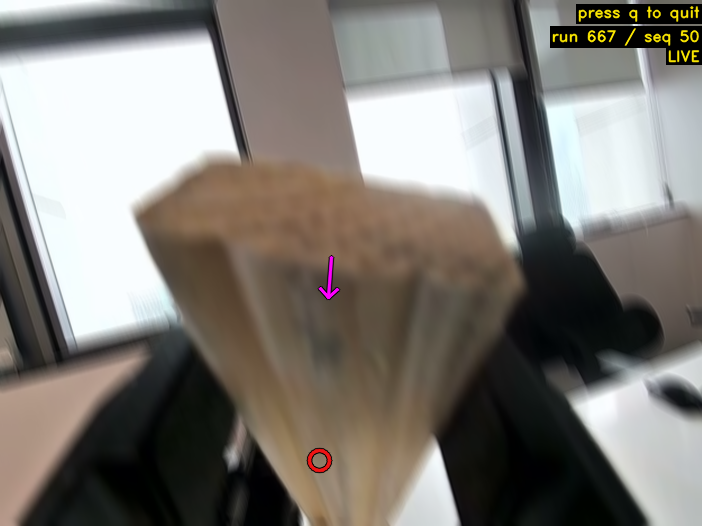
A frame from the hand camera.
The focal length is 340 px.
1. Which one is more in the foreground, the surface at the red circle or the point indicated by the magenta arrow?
Should be the point indicated by the magenta arrow.
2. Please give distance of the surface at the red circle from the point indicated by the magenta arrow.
Approximately 44 mm.
